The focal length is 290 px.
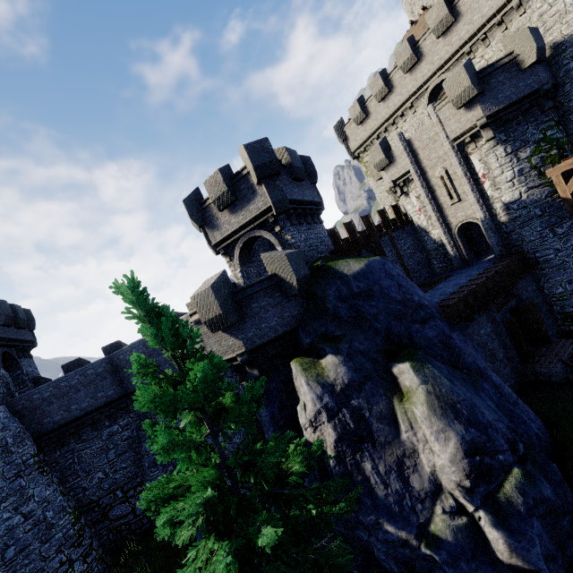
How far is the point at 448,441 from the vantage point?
911cm

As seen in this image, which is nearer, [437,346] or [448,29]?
[437,346]

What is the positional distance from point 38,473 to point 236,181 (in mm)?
18358

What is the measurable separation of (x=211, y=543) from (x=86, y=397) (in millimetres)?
15055

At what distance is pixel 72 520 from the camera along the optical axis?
14984 mm

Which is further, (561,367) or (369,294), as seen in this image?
(561,367)

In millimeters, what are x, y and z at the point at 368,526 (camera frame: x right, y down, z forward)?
(2600, 7630, 9094)

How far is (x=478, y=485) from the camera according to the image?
858cm

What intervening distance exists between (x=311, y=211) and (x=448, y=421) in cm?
1285

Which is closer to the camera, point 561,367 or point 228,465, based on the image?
point 228,465

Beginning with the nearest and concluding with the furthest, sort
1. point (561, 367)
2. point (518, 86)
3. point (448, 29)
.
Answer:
point (561, 367)
point (518, 86)
point (448, 29)

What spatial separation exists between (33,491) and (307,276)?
682 inches

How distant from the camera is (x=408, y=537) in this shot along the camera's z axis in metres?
8.62

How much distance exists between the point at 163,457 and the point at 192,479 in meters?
1.50

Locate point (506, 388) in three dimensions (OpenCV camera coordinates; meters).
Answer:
(9.46, 4.37, 12.33)

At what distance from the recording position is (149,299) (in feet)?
22.7

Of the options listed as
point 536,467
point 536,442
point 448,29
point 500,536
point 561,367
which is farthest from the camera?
point 448,29

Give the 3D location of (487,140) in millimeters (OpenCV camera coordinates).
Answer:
(12168, -8862, 17344)

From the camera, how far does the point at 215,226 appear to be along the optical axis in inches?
660

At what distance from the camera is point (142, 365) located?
6.92 meters

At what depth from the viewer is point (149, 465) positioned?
17.0m

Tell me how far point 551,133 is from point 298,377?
20.3 m

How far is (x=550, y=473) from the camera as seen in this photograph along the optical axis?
9102 millimetres
